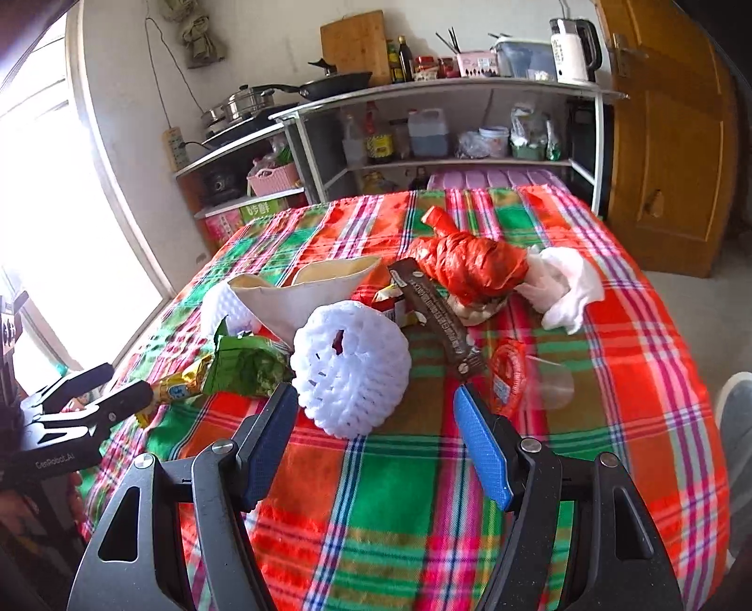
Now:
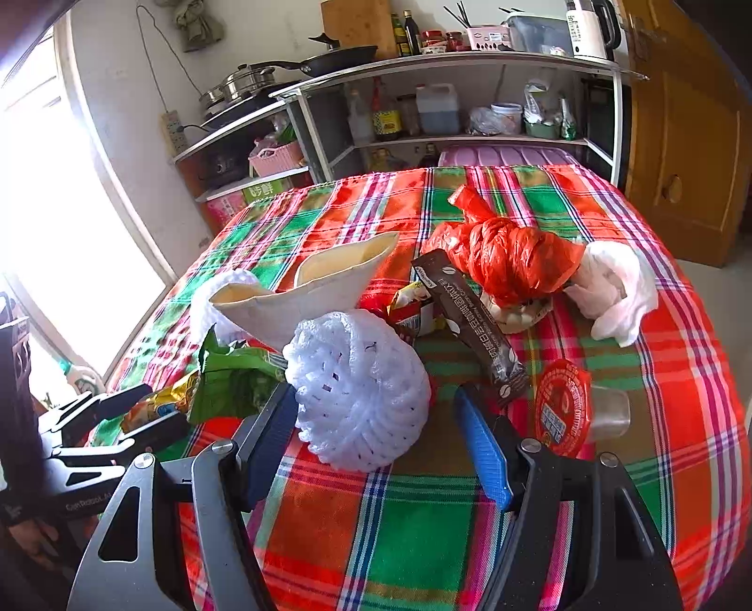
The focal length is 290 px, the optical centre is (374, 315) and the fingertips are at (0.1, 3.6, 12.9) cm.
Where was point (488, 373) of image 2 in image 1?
[448, 353]
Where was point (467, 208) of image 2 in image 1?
[436, 225]
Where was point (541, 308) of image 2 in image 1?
[497, 305]
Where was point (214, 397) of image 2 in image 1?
[224, 372]
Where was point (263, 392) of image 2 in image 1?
[266, 371]
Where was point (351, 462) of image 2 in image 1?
[341, 429]
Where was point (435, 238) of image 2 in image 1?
[411, 250]
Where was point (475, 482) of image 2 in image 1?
[441, 441]
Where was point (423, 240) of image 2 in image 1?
[402, 253]
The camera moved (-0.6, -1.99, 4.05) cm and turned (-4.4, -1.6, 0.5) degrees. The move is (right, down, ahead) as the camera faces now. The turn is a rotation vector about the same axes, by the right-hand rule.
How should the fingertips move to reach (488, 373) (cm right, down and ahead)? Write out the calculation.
Same point in image 1: (448, 353)
Lens distortion: small
Corrected for the turn = (448, 353) rotated by (4.4, 1.6, -0.5) degrees = (456, 330)
Parallax in y = 330 − 373 = -43 px
Pixels from centre = 330 − 315 = 15 px
Depth = (focal length × move down − pixels from centre × move ahead) / parallax = (290 × (-1.99) − 15 × 4.05) / (-43) = (-577.1 − 60.75) / (-43) = -637.85 / (-43) = 14.8 cm
Right of the camera ≈ 6.2 cm
Down from the camera ≈ 3.2 cm
Offset = (right, down, depth) − fingertips = (6.2, 3.2, 14.8) − (0.1, 3.6, 12.9) = (6.1, -0.4, 1.9) cm
Between the fingers? no
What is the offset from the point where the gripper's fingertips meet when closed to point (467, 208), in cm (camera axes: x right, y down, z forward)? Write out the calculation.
Same point in image 1: (436, 225)
Lens distortion: too large to triangulate
Depth ≈ 17.9 cm
Right of the camera ≈ 6.3 cm
Down from the camera ≈ -7.3 cm
Offset = (right, down, depth) − fingertips = (6.3, -7.3, 17.9) − (0.1, 3.6, 12.9) = (6.2, -10.9, 5.0) cm
Between the fingers? no
